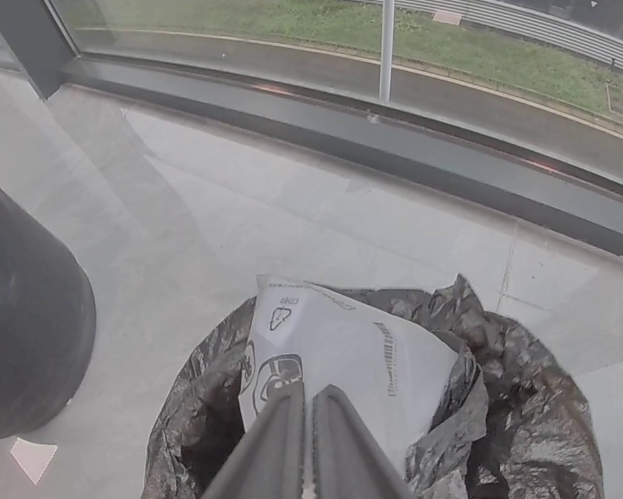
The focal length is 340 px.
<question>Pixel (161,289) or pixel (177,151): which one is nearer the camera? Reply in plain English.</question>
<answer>Should be pixel (161,289).</answer>
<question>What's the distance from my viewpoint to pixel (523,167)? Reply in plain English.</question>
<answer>The camera is 16.9 inches from pixel (523,167).</answer>
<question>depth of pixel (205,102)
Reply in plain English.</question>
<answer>I'd say 22.3 inches.</answer>
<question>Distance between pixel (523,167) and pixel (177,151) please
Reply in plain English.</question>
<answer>About 22.2 inches apart.</answer>
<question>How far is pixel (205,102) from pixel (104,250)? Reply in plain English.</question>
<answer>~12.2 inches</answer>
